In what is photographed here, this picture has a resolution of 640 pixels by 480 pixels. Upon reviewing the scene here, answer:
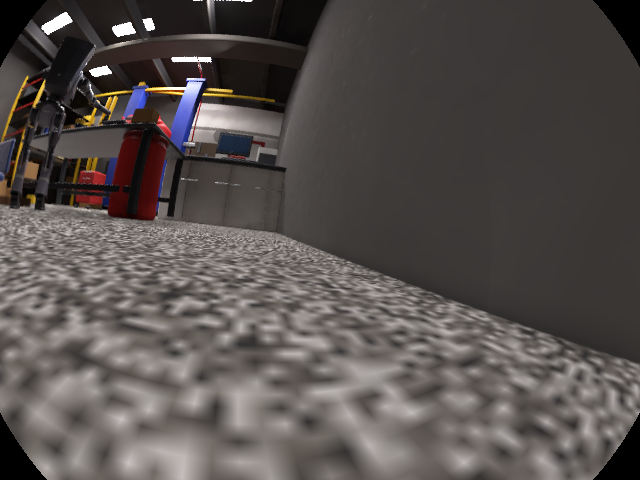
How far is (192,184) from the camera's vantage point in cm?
256.2

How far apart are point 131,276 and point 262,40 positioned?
489.5 centimetres

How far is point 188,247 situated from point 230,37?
15.700 feet

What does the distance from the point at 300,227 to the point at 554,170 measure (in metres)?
1.435

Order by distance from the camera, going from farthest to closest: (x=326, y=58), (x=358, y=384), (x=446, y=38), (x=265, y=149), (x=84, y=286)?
(x=265, y=149) > (x=326, y=58) > (x=446, y=38) > (x=84, y=286) > (x=358, y=384)

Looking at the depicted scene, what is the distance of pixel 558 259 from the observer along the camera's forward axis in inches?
5.90

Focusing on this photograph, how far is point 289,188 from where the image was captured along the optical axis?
2.303m

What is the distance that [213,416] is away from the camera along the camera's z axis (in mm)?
64

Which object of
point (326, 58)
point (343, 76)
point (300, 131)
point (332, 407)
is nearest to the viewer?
point (332, 407)

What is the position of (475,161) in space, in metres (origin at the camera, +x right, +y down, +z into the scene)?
(0.262, -0.132, 0.288)

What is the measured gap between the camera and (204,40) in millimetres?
2615

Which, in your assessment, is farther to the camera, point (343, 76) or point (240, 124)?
point (240, 124)

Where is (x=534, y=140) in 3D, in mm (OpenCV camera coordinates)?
(298, -138, 176)

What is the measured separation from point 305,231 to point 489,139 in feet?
3.853

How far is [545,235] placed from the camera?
0.561ft

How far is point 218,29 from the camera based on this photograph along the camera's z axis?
2.884m

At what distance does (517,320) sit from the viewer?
19.4cm

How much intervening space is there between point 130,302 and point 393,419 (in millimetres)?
217

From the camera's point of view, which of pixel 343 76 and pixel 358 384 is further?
pixel 343 76

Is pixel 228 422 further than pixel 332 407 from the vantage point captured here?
No

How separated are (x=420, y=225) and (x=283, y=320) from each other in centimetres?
35.0

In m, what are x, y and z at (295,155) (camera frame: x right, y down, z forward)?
(-0.264, -0.910, 2.234)

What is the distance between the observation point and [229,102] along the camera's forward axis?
5.913 metres
